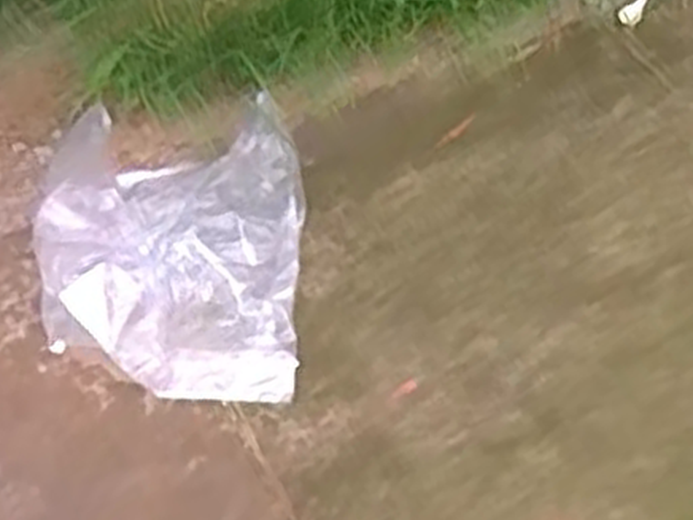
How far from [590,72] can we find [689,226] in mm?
304

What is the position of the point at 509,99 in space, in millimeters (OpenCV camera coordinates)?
(243, -240, 1641)

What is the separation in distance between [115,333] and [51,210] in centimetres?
20.5

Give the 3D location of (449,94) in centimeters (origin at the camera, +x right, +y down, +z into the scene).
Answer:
(15.3, -24.6, 164.0)

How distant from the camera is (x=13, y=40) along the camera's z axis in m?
1.625

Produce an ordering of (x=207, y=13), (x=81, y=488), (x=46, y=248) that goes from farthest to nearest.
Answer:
(x=207, y=13)
(x=46, y=248)
(x=81, y=488)

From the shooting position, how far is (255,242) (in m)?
1.467

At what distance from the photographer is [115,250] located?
55.36 inches

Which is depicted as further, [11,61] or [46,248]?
[11,61]

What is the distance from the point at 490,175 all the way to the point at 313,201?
259 mm

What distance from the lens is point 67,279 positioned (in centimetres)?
137.9

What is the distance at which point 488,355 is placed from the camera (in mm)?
1416

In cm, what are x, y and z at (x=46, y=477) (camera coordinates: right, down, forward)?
(-35.0, 25.5, 129.7)

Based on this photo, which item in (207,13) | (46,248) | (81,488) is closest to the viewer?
(81,488)

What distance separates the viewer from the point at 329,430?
134.7cm

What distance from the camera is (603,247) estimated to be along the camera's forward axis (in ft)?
4.970

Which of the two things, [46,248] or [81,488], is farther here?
[46,248]

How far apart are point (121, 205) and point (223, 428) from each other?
1.087ft

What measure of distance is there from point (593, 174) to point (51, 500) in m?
0.860

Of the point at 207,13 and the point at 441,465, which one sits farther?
the point at 207,13

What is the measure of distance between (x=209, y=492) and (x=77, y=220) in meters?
0.403

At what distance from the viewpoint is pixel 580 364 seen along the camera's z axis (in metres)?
1.408

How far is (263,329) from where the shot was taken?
4.638 ft
